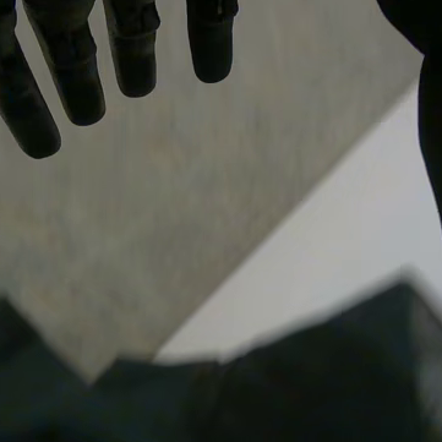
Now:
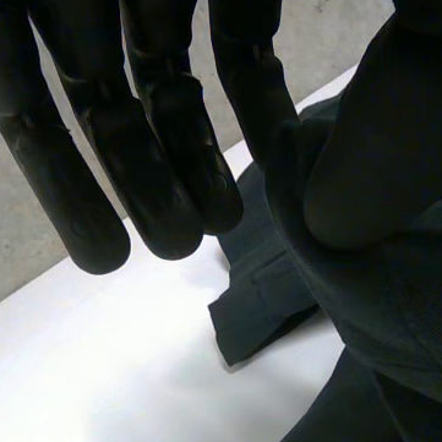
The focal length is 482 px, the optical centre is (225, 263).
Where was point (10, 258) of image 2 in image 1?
[321, 140]
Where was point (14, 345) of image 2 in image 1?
[394, 191]
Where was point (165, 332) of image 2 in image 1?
out of view
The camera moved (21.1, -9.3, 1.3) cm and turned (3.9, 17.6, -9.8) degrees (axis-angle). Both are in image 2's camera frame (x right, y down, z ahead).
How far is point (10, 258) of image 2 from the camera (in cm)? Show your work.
In image 1: (321, 140)
Lens distortion: small
Without the rotation = (321, 140) rotated by (-3.9, -17.6, 9.8) degrees = (188, 181)
Disparity in x = 188 - 10 = 178 px
Pixels from centre = 188 - 225 = -37 px
Depth = (focal length · move right - pixels from centre · move ahead) / disparity = (482 · 21.1 - (-37) · 1.3) / 178 = (10170.2 - (-48.1)) / 178 = 10218.3 / 178 = 57.4 cm
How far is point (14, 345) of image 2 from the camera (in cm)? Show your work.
In image 1: (394, 191)
Lens distortion: small
Without the rotation = (394, 191) rotated by (-3.9, -17.6, 9.8) degrees = (246, 243)
Disparity in x = 246 - 14 = 232 px
Pixels from centre = 246 - 225 = 21 px
Depth = (focal length · move right - pixels from centre · move ahead) / disparity = (482 · 21.1 - 21 · 1.3) / 232 = (10170.2 - 27.3) / 232 = 10142.9 / 232 = 43.7 cm
